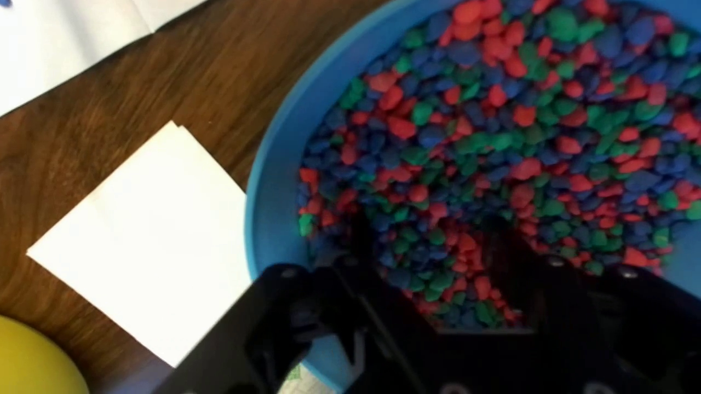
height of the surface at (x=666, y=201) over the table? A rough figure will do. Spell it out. four centimetres
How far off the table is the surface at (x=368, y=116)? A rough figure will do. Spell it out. four centimetres
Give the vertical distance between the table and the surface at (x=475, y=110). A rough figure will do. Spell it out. four centimetres
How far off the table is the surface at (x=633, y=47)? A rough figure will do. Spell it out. five centimetres
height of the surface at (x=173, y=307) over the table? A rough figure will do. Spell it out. zero centimetres
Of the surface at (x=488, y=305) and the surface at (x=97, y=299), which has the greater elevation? the surface at (x=488, y=305)
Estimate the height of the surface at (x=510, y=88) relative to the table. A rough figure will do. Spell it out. five centimetres
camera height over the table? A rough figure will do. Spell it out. seventeen centimetres
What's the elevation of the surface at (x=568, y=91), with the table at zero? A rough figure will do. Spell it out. four centimetres
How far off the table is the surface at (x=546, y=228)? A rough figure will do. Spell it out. three centimetres
